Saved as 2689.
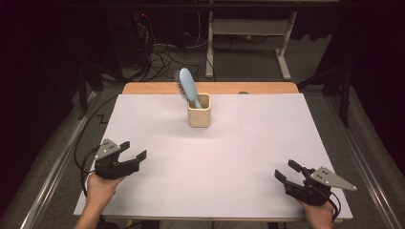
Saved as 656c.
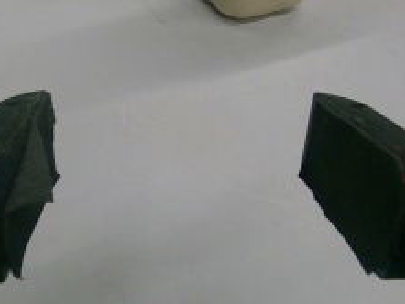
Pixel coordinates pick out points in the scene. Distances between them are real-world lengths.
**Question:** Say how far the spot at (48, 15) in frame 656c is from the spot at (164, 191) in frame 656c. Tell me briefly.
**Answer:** It's about 0.177 m.

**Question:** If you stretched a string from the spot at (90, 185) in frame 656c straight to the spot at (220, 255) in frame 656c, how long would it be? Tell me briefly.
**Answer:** About 0.074 m, straight-line.

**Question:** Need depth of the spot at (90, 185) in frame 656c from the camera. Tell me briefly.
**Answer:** I'd say 0.202 m.

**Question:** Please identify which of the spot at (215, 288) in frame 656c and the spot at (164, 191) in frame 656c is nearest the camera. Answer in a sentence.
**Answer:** It looks like the spot at (215, 288) in frame 656c is nearer.

